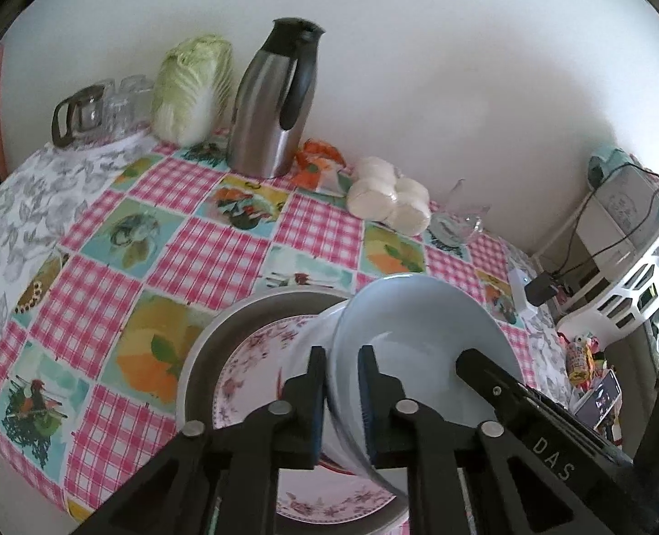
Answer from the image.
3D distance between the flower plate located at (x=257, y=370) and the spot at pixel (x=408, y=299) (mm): 146
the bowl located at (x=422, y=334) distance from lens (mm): 153
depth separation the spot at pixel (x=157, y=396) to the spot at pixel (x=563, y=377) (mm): 202
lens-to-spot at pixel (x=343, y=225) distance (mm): 439
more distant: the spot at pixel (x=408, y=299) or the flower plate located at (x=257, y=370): flower plate located at (x=257, y=370)
